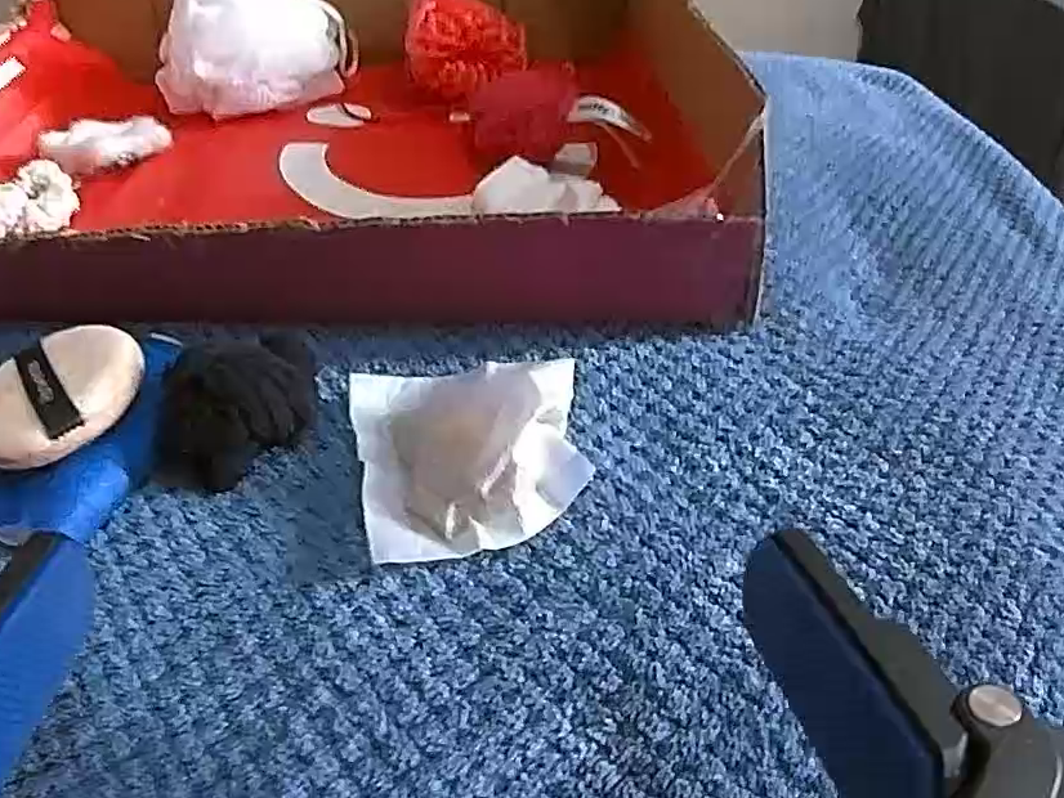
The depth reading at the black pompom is 17.9 centimeters.
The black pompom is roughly 3.7 centimeters across.
